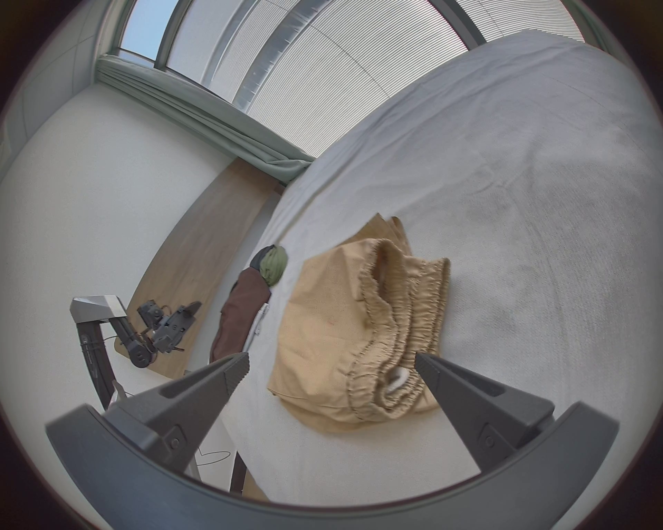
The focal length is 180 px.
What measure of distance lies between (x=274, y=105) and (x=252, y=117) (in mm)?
192

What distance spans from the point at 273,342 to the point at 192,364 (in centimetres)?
78.3

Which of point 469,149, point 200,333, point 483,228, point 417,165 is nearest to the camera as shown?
point 483,228

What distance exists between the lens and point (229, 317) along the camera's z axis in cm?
51.3

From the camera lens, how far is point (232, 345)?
0.45 meters

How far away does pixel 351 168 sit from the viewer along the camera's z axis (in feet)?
1.62

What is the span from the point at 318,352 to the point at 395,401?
98 millimetres

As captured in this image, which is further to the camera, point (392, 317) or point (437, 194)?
point (437, 194)

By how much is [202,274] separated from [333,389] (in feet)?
3.32

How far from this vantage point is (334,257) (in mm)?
251

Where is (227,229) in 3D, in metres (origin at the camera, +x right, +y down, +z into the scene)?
(-0.644, -0.224, 1.006)

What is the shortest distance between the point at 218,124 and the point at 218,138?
103mm

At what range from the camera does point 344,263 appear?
0.756ft

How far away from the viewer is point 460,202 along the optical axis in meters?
0.17

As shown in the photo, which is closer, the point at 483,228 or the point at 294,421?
the point at 483,228

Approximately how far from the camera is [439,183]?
0.692ft

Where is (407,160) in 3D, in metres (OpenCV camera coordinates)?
(0.147, -0.202, 0.297)

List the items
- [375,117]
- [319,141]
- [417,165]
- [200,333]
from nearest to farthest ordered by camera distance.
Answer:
[417,165] < [375,117] < [200,333] < [319,141]

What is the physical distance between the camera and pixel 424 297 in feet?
0.46

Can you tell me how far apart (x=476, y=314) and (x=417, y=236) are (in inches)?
4.55

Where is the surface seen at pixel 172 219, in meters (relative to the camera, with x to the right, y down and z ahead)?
(-0.928, -0.267, 0.816)

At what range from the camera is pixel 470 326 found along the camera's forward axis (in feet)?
0.39

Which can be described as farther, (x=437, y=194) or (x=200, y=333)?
(x=200, y=333)
